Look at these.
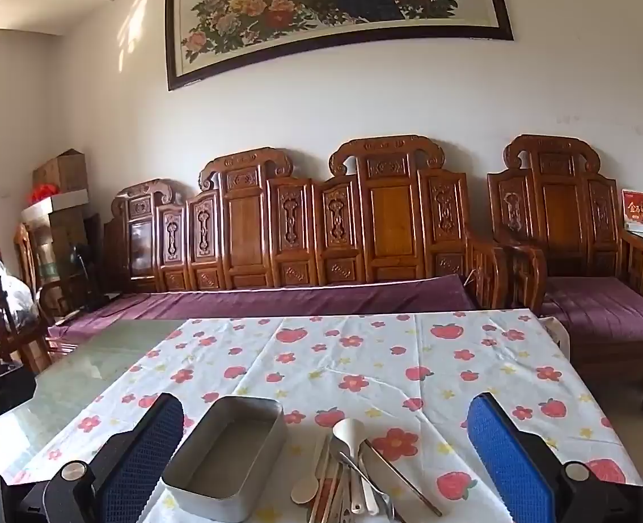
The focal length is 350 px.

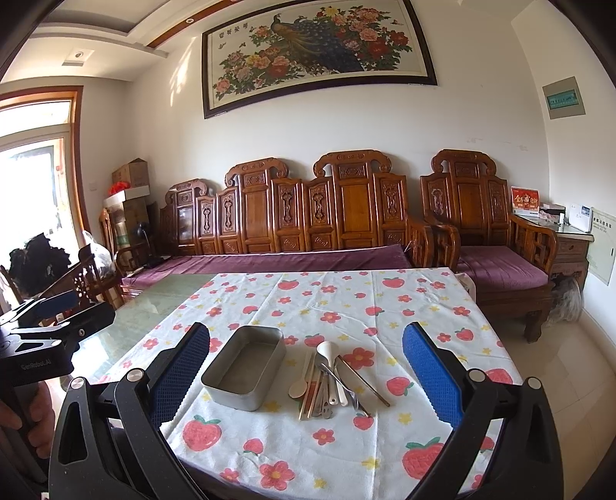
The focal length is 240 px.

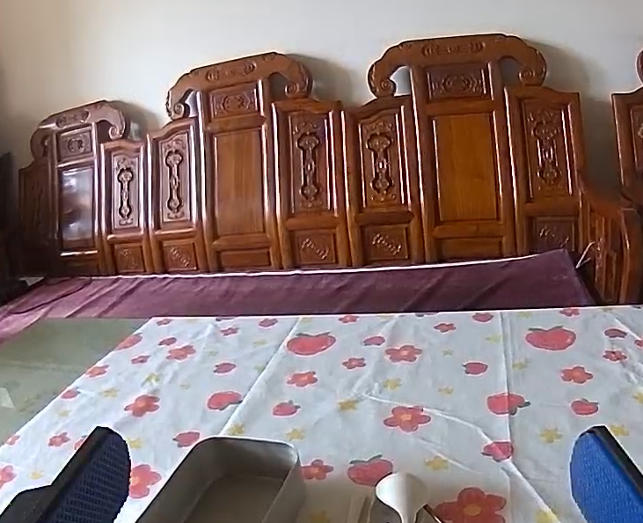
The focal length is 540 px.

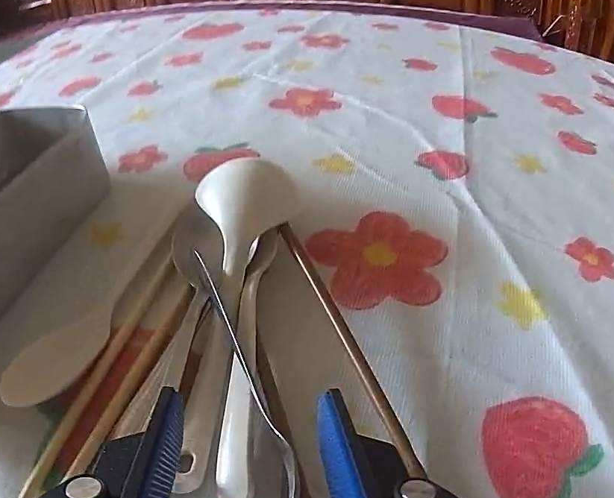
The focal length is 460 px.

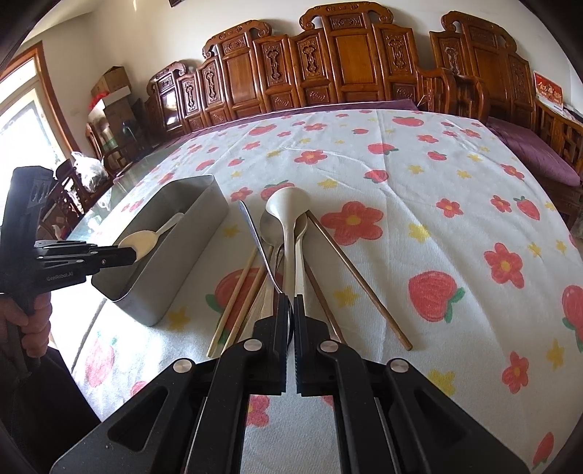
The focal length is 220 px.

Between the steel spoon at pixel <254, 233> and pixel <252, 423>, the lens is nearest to pixel <252, 423>.
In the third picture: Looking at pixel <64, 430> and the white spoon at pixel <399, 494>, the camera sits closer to the white spoon at pixel <399, 494>.
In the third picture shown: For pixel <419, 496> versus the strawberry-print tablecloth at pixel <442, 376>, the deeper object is the strawberry-print tablecloth at pixel <442, 376>.
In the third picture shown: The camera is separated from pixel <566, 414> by 0.58 metres.
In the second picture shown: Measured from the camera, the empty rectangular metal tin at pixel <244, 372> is 0.48 metres away.
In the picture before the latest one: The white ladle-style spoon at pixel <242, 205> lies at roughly 0.21 metres from the camera.
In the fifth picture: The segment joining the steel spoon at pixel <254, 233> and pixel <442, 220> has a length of 0.21 metres.
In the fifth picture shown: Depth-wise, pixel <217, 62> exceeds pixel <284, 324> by 0.98 metres.
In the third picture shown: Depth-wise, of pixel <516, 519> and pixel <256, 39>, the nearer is pixel <516, 519>.
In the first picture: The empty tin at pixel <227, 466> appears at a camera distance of 0.44 metres.
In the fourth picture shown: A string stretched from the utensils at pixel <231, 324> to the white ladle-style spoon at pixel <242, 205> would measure 0.06 metres.
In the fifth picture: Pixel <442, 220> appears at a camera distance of 0.21 metres.
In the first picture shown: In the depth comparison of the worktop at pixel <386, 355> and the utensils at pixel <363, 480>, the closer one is the utensils.
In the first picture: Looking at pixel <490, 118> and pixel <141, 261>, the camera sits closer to pixel <490, 118>.
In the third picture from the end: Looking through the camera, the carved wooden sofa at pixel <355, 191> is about 1.60 metres away.
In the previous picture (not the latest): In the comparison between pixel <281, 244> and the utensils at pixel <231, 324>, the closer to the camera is the utensils at pixel <231, 324>.
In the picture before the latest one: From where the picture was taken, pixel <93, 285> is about 0.21 metres away.
